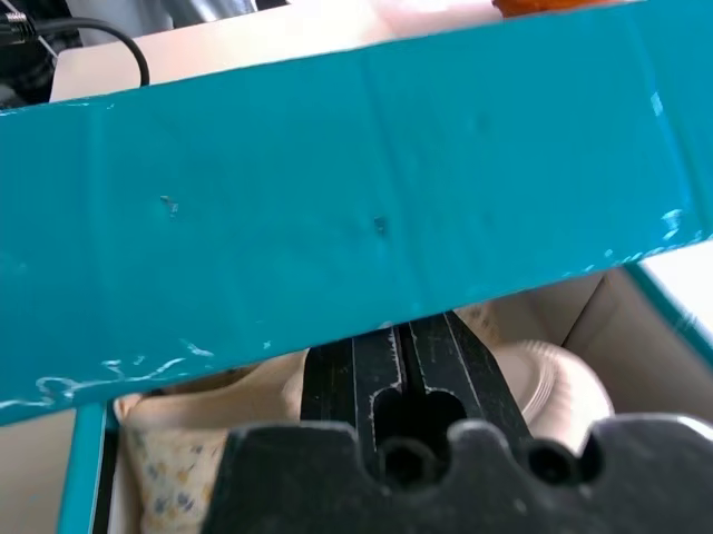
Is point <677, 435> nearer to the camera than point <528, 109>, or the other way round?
point <677, 435>
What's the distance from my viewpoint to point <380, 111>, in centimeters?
7.6 centimeters
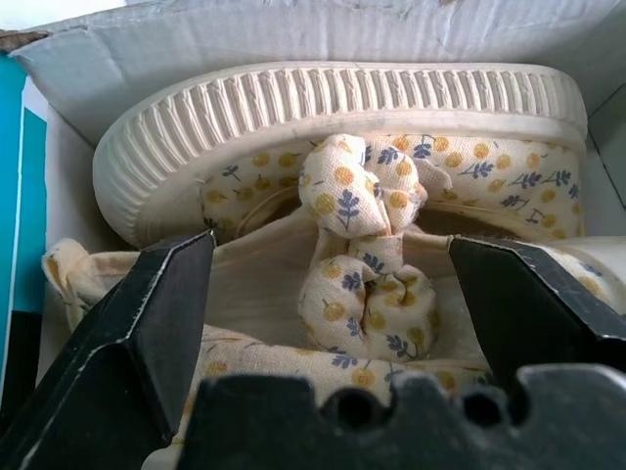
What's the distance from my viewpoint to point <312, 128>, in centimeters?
12.3 centimeters
